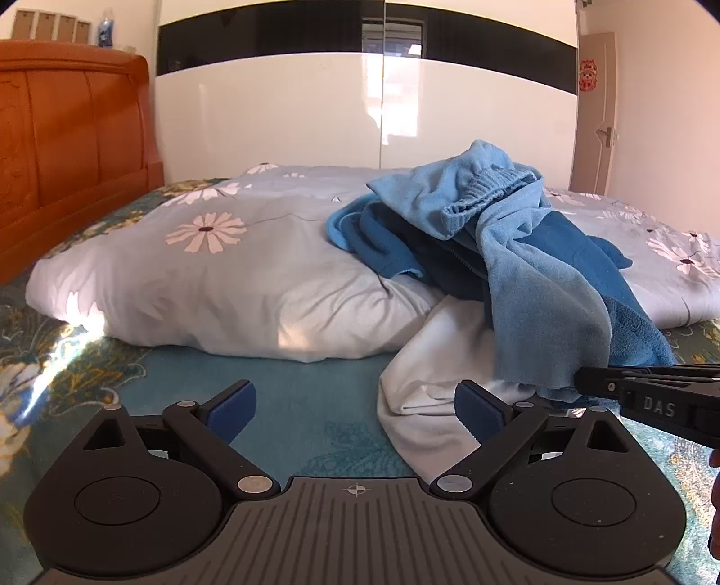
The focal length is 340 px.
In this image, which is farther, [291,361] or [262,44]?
[262,44]

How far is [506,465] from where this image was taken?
0.065 metres

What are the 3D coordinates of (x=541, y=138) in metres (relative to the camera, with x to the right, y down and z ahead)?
(0.926, -0.849, 1.348)

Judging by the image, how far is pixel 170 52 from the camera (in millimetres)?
1053

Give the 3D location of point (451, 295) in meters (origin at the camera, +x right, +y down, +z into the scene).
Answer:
(0.092, -0.012, 0.320)

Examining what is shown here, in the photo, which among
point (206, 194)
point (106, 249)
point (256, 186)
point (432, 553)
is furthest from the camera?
point (256, 186)

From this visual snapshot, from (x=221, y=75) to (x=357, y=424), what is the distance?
1.559 metres

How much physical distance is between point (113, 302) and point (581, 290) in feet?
1.422

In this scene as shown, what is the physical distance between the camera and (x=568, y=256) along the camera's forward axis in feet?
0.962

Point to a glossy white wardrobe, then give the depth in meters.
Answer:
(270, 113), 1.260 meters

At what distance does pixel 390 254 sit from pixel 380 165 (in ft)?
3.991

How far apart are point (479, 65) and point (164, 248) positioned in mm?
1541

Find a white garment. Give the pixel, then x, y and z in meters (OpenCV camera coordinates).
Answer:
(432,374), at (0.057, 0.050, 0.246)

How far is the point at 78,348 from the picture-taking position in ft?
0.962

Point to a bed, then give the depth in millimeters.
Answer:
[288,405], 258 millimeters

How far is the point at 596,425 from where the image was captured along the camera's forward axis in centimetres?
7.5

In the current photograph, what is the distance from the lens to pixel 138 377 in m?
0.269

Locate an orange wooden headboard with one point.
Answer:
(77, 149)

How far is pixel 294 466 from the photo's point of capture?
0.688ft

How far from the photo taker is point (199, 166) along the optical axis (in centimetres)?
132.9

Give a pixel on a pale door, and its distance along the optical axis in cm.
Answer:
(596, 113), 203.7 cm

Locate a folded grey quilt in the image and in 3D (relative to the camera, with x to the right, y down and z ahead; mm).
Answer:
(203, 270), at (-160, -39, 325)
